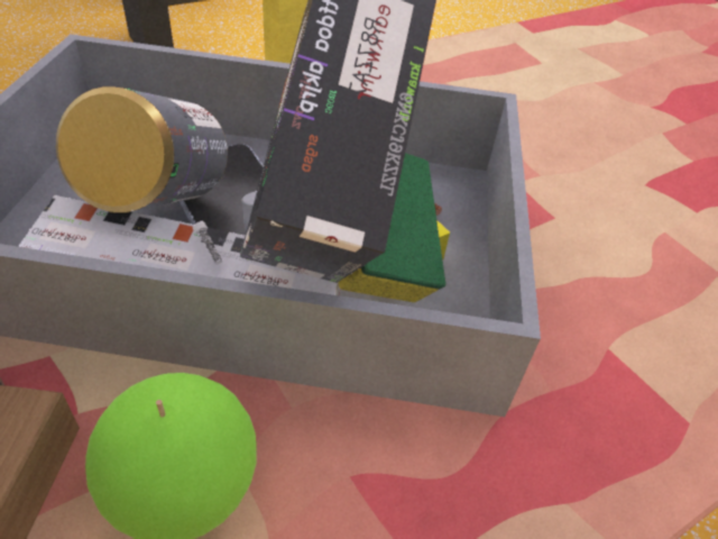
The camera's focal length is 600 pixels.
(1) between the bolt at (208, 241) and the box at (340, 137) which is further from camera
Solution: the bolt
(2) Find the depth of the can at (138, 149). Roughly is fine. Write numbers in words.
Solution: three hundred fifty-four millimetres
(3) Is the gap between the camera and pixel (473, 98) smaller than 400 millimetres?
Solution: no
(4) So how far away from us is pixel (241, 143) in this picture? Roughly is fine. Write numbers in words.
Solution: five hundred thirty-nine millimetres
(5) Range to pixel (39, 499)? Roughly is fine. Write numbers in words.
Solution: two hundred ninety-eight millimetres
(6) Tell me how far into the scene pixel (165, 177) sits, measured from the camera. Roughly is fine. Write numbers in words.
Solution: three hundred fifty-eight millimetres
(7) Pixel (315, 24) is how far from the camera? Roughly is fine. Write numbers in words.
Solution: two hundred eighty-four millimetres
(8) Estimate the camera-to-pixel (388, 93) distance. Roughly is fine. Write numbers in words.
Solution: two hundred eighty-eight millimetres
